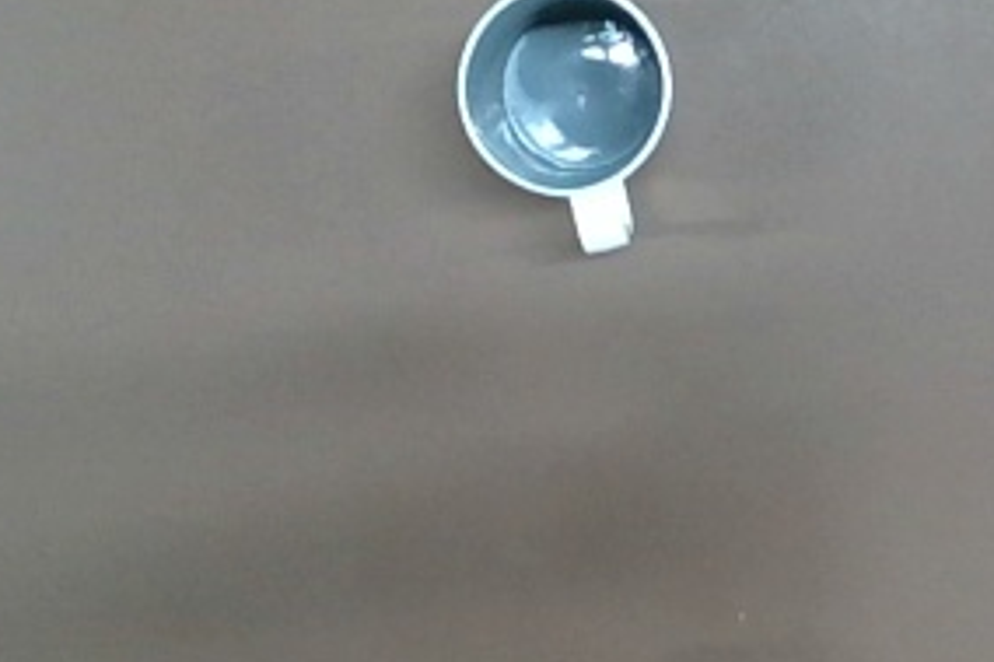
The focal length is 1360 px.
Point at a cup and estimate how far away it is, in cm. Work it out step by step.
Location: (561, 71)
Edges: (458, 77), (659, 138)
Size in the image = √((659 − 458)² + (138 − 77)²) = 210 px
True size ≈ 9.5 cm
Distance = focal length × true size ÷ size in the image = 1360 × 9.5 ÷ 210 = 61.5 cm
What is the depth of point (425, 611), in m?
0.653
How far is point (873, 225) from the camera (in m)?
0.623
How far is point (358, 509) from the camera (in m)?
0.647
